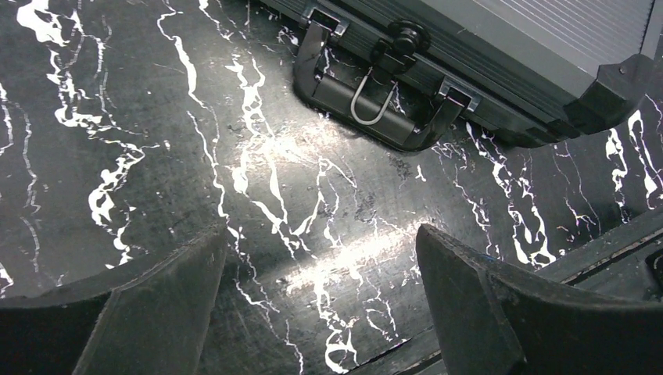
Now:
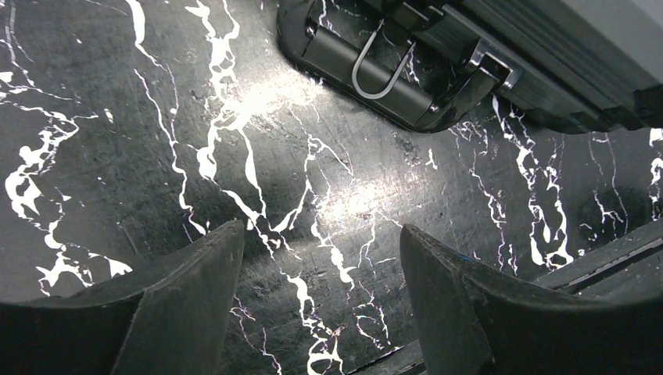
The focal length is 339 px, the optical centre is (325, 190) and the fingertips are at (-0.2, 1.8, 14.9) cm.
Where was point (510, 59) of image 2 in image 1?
[471, 90]
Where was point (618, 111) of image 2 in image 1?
[558, 123]
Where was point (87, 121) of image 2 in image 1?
[151, 150]
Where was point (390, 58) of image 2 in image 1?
[380, 95]
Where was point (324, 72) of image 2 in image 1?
[329, 107]
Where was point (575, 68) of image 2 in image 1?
[519, 93]
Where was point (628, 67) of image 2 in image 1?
[553, 89]
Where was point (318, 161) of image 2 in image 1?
[328, 176]
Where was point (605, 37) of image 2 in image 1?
[531, 68]
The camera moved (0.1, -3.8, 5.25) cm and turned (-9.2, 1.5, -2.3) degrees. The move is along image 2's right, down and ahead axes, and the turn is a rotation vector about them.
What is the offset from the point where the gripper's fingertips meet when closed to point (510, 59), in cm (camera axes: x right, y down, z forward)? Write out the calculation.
In image 1: (471, 90)
Lens distortion: small
Corrected for the turn = (471, 90) rotated by (9.2, -1.5, 2.3) degrees = (474, 35)
Shift in x = 474 - 510 = -36 px
Pixels from centre = 474 - 325 = 149 px
Depth = (focal length * move right - pixels from centre * move ahead) / shift = (339 * 0.1 - 149 * 5.25) / (-36) = (33.9 - 782.25) / (-36) = -748.35 / (-36) = 20.8 cm
Right of the camera ~ 11.5 cm
Down from the camera ~ -8.2 cm
Offset = (right, down, depth) - fingertips = (11.5, -8.2, 20.8) - (-0.2, 1.8, 14.9) = (11.7, -10.0, 5.9) cm
Between the fingers? no
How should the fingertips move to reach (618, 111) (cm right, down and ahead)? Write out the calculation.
In image 1: (558, 123)
Lens distortion: small
Corrected for the turn = (558, 123) rotated by (9.2, -1.5, 2.3) degrees = (559, 76)
Shift in x = 559 - 618 = -59 px
Pixels from centre = 559 - 325 = 234 px
Depth = (focal length * move right - pixels from centre * move ahead) / shift = (339 * 0.1 - 234 * 5.25) / (-59) = (33.9 - 1228.5) / (-59) = -1194.6 / (-59) = 20.2 cm
Right of the camera ~ 17.7 cm
Down from the camera ~ -4.8 cm
Offset = (right, down, depth) - fingertips = (17.7, -4.8, 20.2) - (-0.2, 1.8, 14.9) = (17.9, -6.6, 5.3) cm
Between the fingers? no
